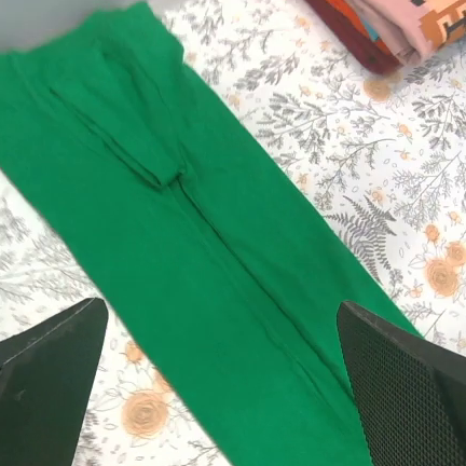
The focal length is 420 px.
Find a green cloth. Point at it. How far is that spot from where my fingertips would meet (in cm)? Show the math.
Where the fingertips would meet: at (218, 308), depth ≈ 14.9 cm
Green cloth: at (222, 270), depth ≈ 42.8 cm
Forward = object depth − fingertip depth = 42.8 − 14.9 = 27.9 cm
Right of the fingertips ≈ 0.2 cm
Down from the fingertips ≈ -0.5 cm
Straight-line distance = √(forward² + right² + down²) = √(27.9² + 0.2² + (-0.5)²) = 27.9 cm
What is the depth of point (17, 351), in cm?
9.5
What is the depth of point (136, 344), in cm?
39.1
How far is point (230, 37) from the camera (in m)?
0.536
